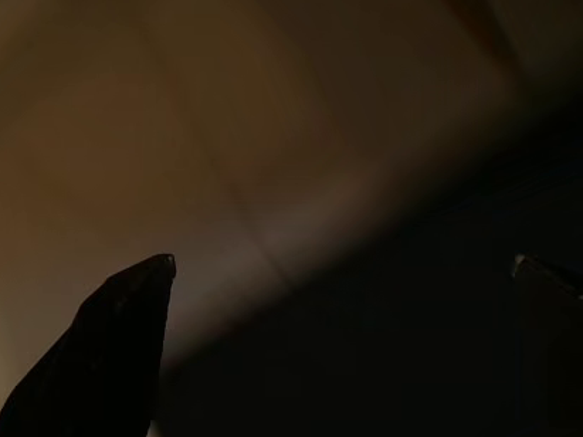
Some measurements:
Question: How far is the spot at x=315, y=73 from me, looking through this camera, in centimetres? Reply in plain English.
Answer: The distance between the lens and the spot at x=315, y=73 is 82.6 centimetres.

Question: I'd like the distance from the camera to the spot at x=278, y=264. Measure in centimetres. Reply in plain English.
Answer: From where the picture was taken, the spot at x=278, y=264 is about 83.5 centimetres away.

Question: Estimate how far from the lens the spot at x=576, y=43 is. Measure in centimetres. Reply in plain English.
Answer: In camera coordinates, the spot at x=576, y=43 has a depth of 77.4 centimetres.

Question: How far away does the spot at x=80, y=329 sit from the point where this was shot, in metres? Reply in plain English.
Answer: The distance from the camera to the spot at x=80, y=329 is 0.085 metres.

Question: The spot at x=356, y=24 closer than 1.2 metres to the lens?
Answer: yes

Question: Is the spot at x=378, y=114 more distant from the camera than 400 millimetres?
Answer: yes

